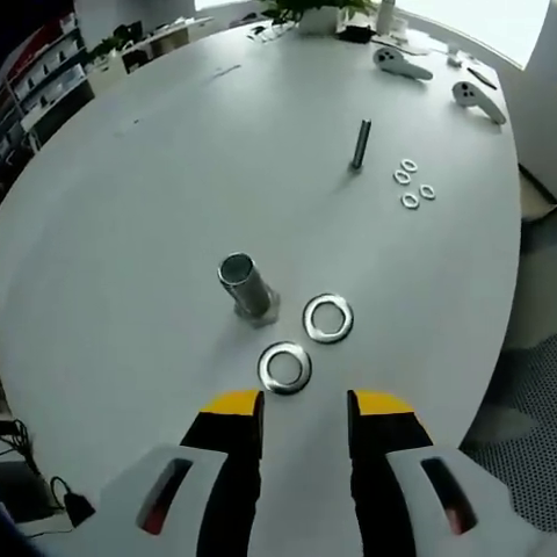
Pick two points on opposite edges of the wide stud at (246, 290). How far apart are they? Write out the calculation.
Actual size ≈ 1.7 cm
Edge pixels: (234, 299), (262, 279)
Apparent size = √((262 - 234)² + (299 - 279)²) = 34 px
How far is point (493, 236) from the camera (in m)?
0.200
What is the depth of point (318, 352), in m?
0.162
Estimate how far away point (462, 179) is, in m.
0.228
